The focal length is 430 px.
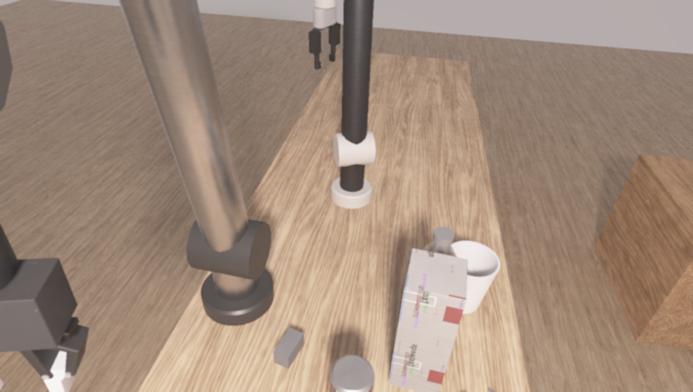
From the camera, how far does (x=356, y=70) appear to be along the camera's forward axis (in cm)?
82.3

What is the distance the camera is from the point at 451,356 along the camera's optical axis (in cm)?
68.3

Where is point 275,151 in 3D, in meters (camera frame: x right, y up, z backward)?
(-0.390, 0.246, -2.399)

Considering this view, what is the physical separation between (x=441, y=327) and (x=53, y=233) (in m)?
1.83

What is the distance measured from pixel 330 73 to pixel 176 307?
1.02 meters

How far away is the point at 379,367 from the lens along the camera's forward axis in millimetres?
663

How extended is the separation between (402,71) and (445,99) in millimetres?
287

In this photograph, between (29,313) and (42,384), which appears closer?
(29,313)

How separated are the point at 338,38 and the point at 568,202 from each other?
1511 millimetres

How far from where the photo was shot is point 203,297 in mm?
715

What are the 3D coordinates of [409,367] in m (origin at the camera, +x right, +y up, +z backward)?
(0.088, -0.238, -0.604)

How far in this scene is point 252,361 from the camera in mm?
663

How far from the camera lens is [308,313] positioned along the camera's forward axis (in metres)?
0.74

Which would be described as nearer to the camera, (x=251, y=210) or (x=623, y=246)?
(x=251, y=210)

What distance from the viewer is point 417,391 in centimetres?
63.3

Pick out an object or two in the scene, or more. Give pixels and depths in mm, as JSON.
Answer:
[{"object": "block", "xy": [288, 348], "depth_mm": 652}, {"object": "box", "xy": [428, 320], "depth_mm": 541}]

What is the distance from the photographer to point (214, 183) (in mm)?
549

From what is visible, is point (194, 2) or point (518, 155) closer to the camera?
point (194, 2)
